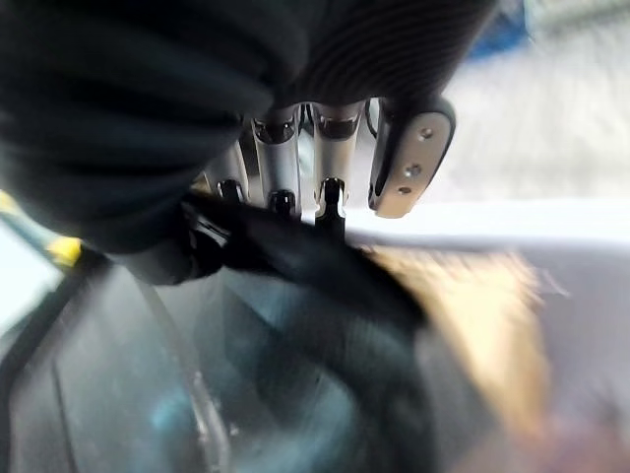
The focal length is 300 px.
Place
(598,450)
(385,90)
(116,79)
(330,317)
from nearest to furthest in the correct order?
(116,79) → (385,90) → (330,317) → (598,450)

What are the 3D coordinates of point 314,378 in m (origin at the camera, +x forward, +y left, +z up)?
(0.114, -0.003, -0.050)

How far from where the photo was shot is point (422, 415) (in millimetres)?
103

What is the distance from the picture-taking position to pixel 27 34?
0.115ft

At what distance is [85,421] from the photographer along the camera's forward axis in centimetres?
15.3

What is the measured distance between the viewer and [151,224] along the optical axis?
0.08 metres

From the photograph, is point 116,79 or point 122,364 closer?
point 116,79

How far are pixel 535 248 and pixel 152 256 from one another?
0.24m

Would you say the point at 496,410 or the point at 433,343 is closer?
the point at 433,343

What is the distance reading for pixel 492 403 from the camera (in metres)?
0.17

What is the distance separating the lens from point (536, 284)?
0.644ft

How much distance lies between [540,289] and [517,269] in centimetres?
1.8

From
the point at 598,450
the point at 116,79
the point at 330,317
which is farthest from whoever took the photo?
the point at 598,450

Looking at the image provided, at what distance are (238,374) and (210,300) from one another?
2.20 inches

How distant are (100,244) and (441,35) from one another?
90 mm

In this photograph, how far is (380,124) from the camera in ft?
0.28

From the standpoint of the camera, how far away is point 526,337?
0.21m

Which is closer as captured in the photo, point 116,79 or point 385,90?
point 116,79

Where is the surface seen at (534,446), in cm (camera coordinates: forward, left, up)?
(17.2, -13.2, -11.5)

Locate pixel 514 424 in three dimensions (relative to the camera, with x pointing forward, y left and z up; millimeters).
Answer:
(173, -121, -102)

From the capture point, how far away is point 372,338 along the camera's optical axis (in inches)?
4.31

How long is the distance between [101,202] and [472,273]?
149 millimetres

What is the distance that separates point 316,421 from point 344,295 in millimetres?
48
